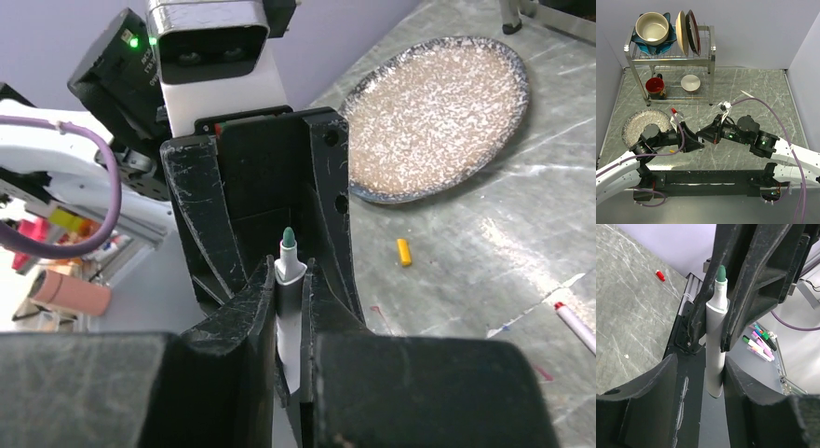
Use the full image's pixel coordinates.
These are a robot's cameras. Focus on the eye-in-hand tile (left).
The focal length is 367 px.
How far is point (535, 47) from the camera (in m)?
0.460
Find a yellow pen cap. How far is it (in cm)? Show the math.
Position in the image: (404, 251)
Edge pixels: (402, 238), (406, 266)
Size in pixels = √((406 − 402)² + (266 − 238)²) = 28 px
Real size ≈ 3.4 cm
Depth = focal length × real size / size in pixels = 367 × 3.4 / 28 = 44.6 cm
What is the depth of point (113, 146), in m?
0.300
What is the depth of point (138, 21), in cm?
20.4
